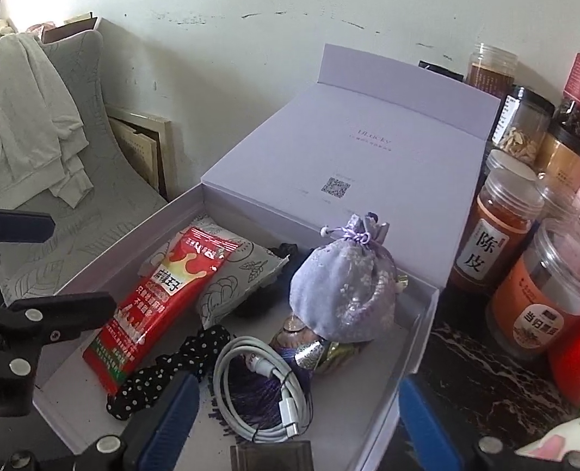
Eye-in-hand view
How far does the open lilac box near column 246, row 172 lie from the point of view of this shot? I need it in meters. 0.300
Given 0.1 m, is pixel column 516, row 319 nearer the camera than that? No.
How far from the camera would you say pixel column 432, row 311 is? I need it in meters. 0.212
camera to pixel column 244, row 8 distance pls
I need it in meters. 0.504
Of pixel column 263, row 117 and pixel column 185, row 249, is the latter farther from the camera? No.
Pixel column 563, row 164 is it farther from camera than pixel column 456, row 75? No.
